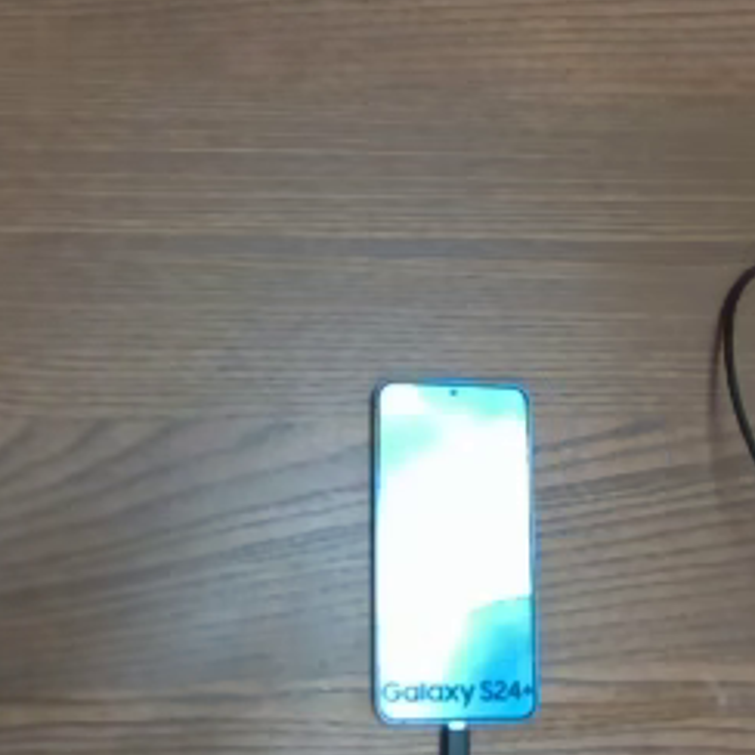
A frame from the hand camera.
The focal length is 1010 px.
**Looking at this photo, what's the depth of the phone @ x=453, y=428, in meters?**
Roughly 0.479 m from the viewpoint.

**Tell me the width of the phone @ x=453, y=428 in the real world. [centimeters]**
roughly 7.6 cm

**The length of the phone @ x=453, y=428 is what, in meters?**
Looks like 0.157 m.

